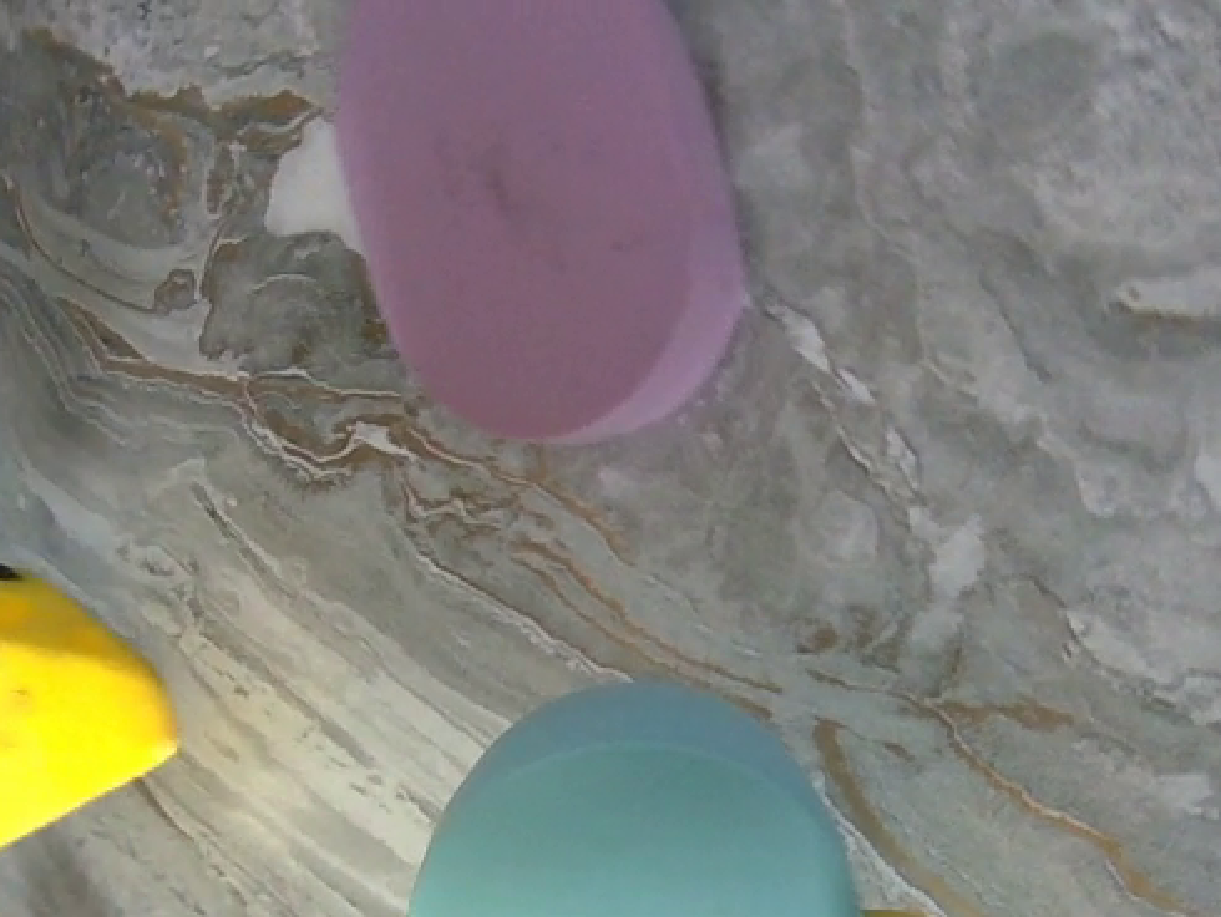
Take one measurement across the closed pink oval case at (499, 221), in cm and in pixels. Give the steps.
Actual size ≈ 4.4 cm
Edge pixels: (355, 221), (736, 221)
Apparent size = 736 - 355 = 381 px
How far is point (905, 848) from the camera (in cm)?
12.4
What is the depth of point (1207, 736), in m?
0.108
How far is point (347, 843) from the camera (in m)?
0.163
